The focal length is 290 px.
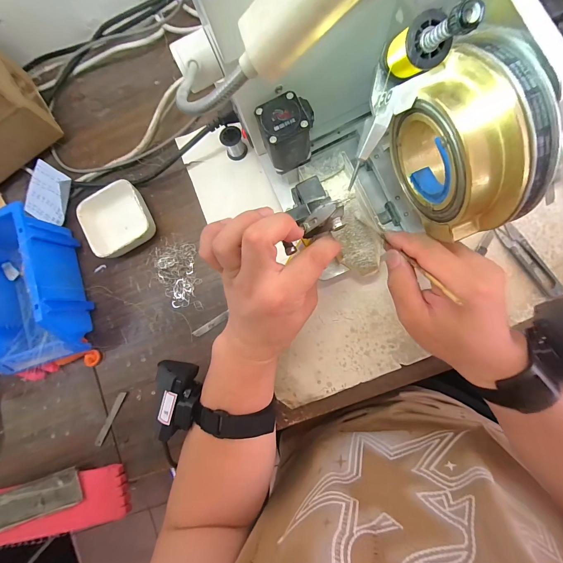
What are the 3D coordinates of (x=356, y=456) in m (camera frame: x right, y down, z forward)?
(0.083, 0.194, 0.323)

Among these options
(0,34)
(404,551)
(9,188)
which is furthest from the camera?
(9,188)

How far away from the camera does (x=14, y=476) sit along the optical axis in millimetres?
399

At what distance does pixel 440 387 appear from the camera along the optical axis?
406 millimetres

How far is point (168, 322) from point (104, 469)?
19.6 centimetres

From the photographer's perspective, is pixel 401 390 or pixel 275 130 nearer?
pixel 275 130

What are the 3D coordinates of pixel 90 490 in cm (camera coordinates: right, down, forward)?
(-23.8, 26.0, 36.2)

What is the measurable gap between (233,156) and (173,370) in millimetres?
275

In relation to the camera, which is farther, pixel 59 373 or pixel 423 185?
pixel 59 373

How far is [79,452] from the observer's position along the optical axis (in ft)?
1.239

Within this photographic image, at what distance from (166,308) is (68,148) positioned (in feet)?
0.914

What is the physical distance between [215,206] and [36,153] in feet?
0.881

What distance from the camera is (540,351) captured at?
0.241 m

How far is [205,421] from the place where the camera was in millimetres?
283

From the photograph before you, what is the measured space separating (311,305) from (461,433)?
23.3 cm

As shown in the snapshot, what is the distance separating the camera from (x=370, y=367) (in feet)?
1.124

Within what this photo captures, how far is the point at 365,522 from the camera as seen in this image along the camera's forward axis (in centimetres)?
25.4

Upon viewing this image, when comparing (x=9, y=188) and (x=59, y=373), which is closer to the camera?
(x=59, y=373)

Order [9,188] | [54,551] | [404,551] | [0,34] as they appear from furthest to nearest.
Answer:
[54,551], [9,188], [0,34], [404,551]

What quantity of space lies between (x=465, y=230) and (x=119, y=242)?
394mm

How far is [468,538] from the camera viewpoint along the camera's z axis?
222 millimetres

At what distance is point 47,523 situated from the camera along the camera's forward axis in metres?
0.360

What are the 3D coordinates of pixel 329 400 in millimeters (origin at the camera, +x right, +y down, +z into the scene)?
(57, 142, 348)
